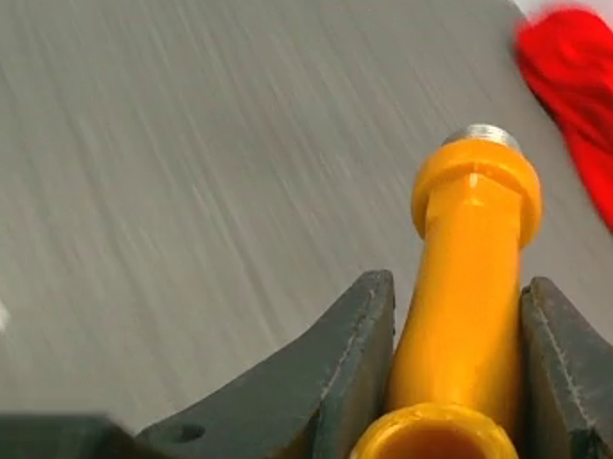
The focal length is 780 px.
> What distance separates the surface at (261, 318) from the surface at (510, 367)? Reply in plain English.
The segment joining the surface at (261, 318) and the surface at (510, 367) has a length of 0.316 m.
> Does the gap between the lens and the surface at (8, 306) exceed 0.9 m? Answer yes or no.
No.
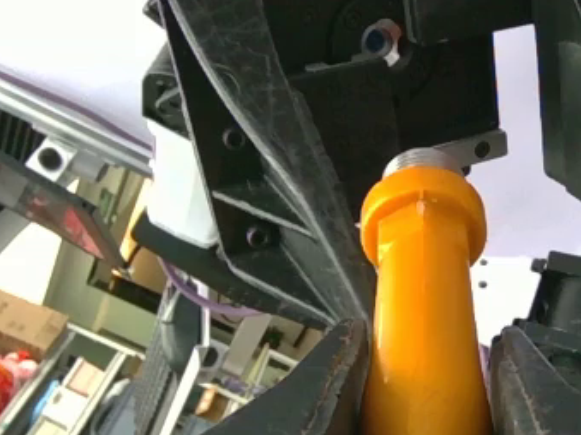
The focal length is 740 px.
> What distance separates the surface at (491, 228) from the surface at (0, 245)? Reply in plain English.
The segment joining the surface at (491, 228) and the surface at (0, 245) has a length of 4.060 m.
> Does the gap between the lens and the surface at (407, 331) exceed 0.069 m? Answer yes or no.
Yes.
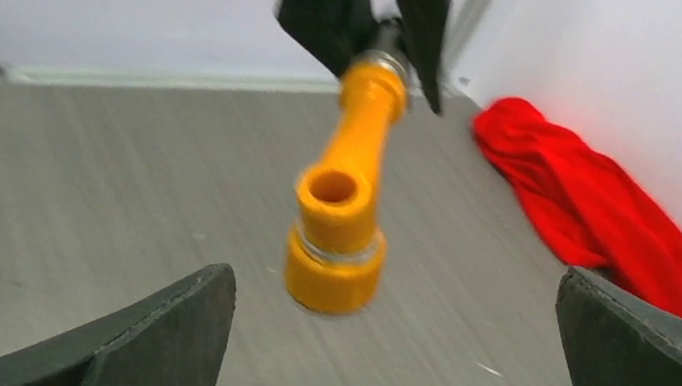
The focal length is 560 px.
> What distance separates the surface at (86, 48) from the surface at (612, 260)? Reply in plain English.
The segment joining the surface at (86, 48) and the surface at (612, 260) has a length of 0.672 m.
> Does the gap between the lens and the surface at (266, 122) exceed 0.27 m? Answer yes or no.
Yes.
